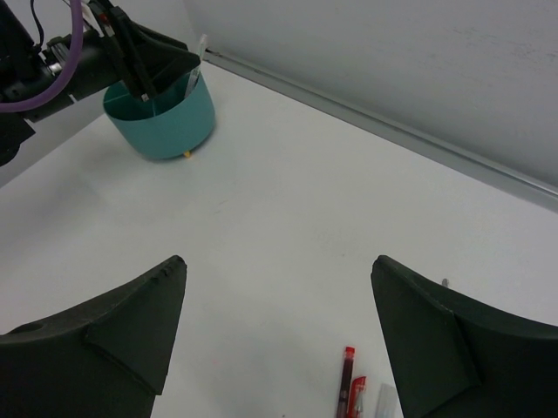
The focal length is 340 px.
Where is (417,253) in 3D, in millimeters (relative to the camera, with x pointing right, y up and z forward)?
(151, -48, 386)

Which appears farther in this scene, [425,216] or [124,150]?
[124,150]

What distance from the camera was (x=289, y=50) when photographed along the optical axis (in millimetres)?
610

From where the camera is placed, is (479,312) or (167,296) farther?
(167,296)

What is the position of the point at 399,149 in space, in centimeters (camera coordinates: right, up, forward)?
(16.1, 8.6, 47.4)

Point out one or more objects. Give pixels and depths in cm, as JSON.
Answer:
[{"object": "mid-table", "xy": [279, 261], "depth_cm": 40.8}, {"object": "red pen", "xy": [348, 384], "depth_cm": 32.0}]

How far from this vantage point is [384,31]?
0.461 m

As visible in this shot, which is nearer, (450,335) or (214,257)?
(450,335)

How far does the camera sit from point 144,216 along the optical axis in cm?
48.2

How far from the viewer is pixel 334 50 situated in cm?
54.2

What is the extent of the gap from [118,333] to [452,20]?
46.2cm

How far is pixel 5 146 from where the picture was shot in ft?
1.097

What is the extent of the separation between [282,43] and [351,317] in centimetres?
49.1

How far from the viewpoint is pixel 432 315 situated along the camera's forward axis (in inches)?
3.54

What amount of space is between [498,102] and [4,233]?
2.324 feet

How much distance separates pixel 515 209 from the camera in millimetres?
396

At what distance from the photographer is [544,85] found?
1.221 feet

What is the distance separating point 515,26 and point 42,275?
25.16 inches
